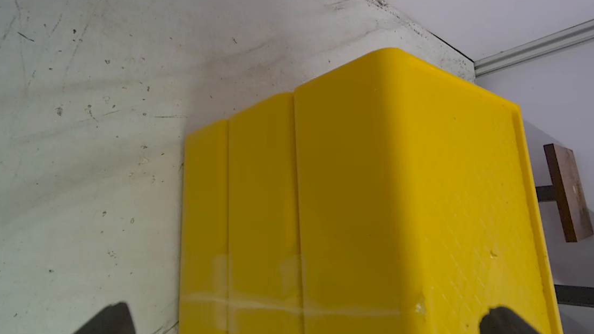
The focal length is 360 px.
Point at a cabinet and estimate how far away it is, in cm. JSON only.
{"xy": [360, 223], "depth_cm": 18.0}
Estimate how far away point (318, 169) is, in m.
0.202
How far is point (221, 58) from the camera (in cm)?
37.8
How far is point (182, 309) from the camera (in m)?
0.292
